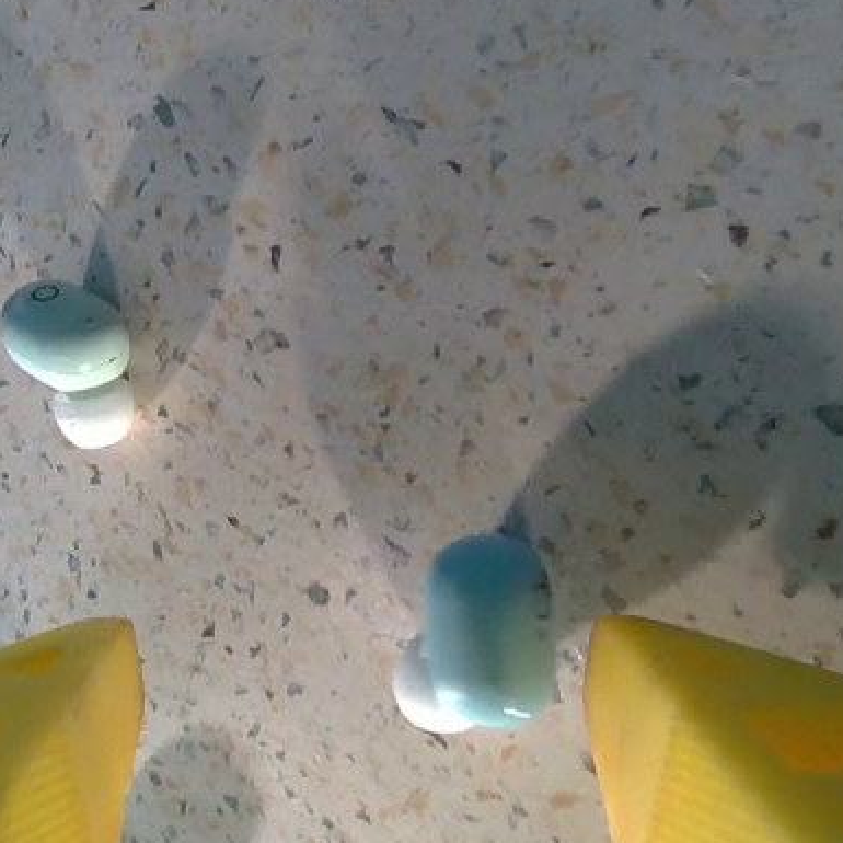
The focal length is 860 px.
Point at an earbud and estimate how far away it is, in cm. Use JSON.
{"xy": [482, 625], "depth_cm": 9.7}
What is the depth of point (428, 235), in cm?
10.8
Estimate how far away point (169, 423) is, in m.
0.134
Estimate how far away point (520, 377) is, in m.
0.104
